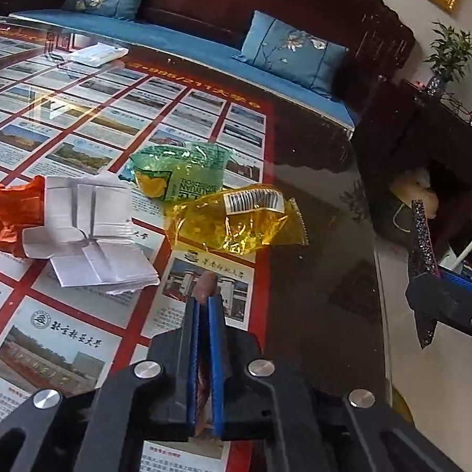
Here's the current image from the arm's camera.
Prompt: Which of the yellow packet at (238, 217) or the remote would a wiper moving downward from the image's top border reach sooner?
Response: the remote

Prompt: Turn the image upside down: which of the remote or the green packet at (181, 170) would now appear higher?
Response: the green packet

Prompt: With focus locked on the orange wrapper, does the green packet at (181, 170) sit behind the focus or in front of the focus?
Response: behind the focus

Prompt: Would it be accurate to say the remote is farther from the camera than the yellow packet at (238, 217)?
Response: yes

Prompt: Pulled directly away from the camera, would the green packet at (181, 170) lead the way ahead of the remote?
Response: no

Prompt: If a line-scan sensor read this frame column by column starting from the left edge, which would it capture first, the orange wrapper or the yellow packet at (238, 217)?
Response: the orange wrapper

